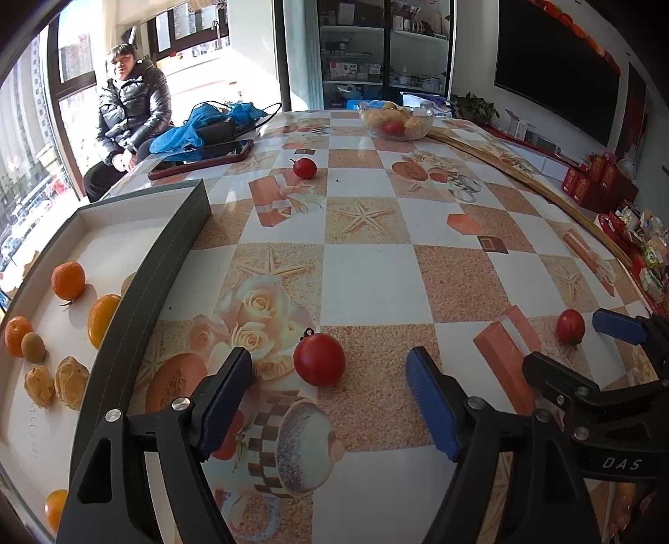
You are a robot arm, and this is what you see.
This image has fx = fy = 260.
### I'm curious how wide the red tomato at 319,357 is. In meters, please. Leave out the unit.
0.022

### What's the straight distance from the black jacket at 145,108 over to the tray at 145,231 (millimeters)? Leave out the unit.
1264

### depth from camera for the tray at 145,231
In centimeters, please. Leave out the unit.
19.6

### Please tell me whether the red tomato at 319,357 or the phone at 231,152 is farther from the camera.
phone

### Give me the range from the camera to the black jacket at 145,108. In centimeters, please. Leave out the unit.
79.8

